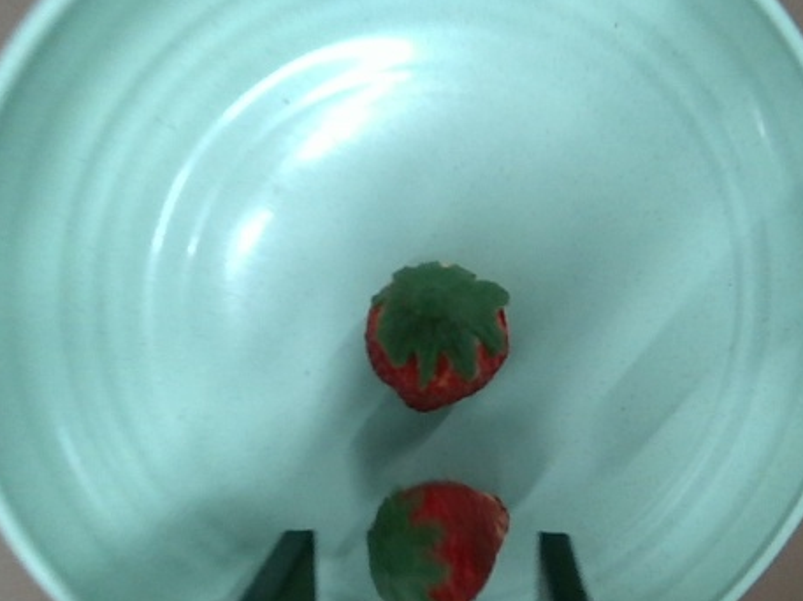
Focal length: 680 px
from the camera's view, the strawberry at (436, 535) is, relative to the plate at (296, 90), on the right.
The vertical direction in the picture that takes the strawberry at (436, 535) to the plate at (296, 90) is up.
